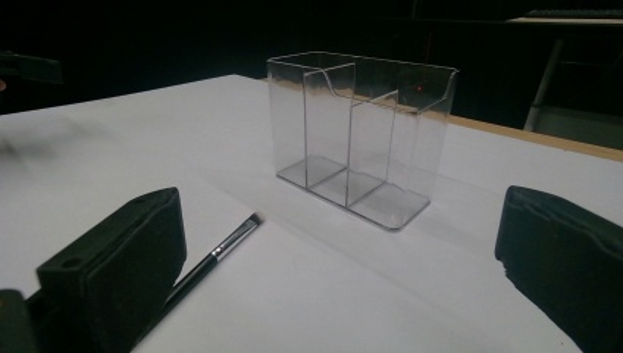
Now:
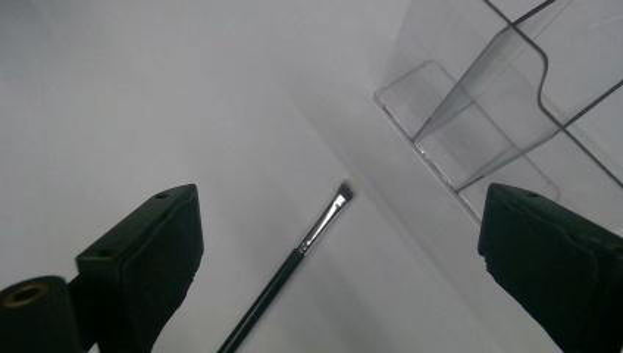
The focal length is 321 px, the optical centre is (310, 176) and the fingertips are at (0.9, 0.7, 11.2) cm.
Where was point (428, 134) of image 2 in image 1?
[318, 185]
